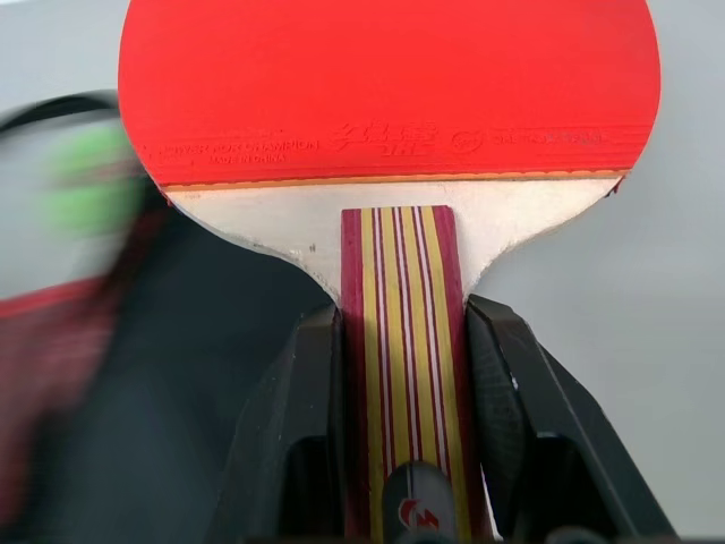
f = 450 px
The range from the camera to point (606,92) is 11.6 cm.
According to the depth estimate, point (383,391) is 7.9 cm from the camera.
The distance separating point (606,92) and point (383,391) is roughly 9.8 cm.
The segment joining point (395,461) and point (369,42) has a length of 10.1 cm.
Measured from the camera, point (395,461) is 7.4 cm away.
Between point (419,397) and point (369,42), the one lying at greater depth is point (369,42).
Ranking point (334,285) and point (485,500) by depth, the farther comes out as point (334,285).
